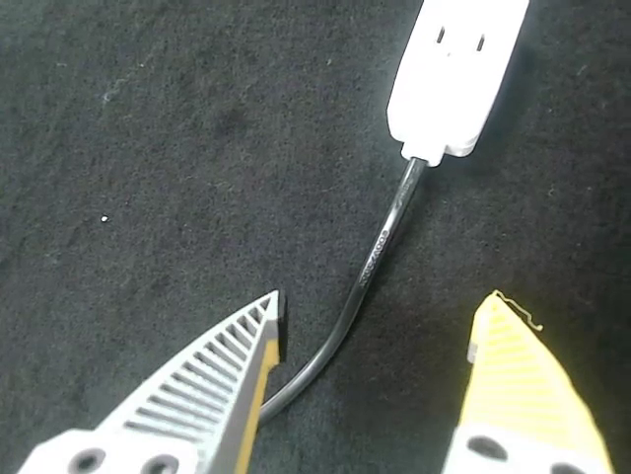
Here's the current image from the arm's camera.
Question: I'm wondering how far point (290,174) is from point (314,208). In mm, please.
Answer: 16mm

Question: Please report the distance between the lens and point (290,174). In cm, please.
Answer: 16.0cm

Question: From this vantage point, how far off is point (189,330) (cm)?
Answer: 16.0cm

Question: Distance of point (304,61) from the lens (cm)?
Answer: 16.7cm

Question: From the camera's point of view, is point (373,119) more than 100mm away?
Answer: Yes

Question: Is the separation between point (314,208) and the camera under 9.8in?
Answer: Yes

